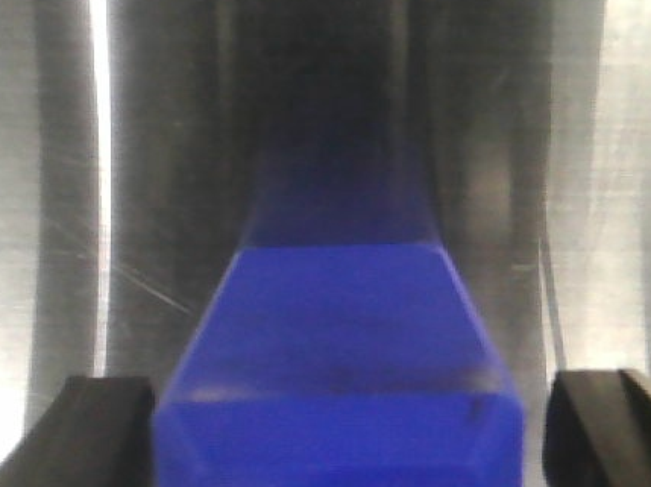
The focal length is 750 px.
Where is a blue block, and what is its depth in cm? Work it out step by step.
Pixel: (339, 419)
Edges: (155, 425), (521, 425)
Size in pixels = 521 - 155 = 366 px
True size ≈ 4.4 cm
Depth = focal length * true size / size in pixels = 750 * 4.4 / 366 = 9.0 cm
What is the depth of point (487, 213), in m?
0.16
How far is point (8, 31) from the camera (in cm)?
15.0
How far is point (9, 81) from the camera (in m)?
0.15
